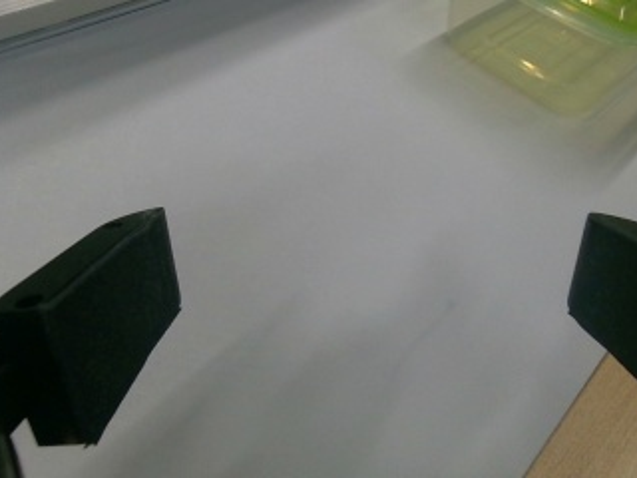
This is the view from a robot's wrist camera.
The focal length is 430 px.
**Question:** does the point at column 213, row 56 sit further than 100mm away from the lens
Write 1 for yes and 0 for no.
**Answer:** 1

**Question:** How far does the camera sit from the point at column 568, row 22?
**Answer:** 247mm.

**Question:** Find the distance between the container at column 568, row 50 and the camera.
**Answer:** 232mm.

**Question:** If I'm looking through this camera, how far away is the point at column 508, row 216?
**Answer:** 165mm.

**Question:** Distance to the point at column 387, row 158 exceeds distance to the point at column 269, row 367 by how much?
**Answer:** 50mm.

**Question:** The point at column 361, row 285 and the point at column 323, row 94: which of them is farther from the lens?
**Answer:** The point at column 323, row 94.

